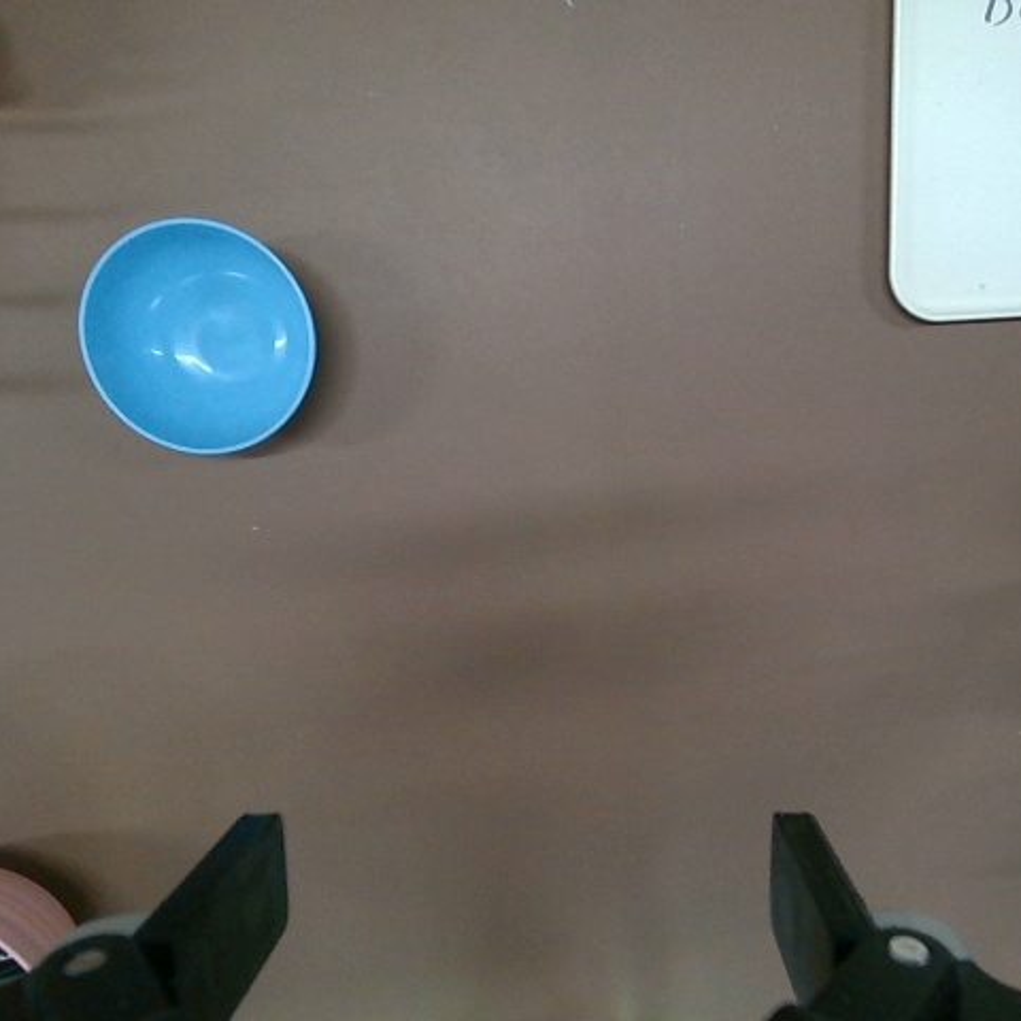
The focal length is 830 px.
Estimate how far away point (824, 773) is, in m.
0.612
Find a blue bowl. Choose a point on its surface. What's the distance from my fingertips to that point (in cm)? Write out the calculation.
Where the fingertips would meet: pixel (531, 831), depth ≈ 16.4 cm
Blue bowl: pixel (196, 337), depth ≈ 51.9 cm
Forward = object depth - fingertip depth = 51.9 - 16.4 = 35.5 cm
Right of the fingertips ≈ -23.4 cm
Down from the fingertips ≈ -17.8 cm
Straight-line distance = √(forward² + right² + down²) = √(35.5² + (-23.4)² + (-17.8)²) = 46.1 cm
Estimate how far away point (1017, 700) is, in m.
0.607
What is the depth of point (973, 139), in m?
0.522
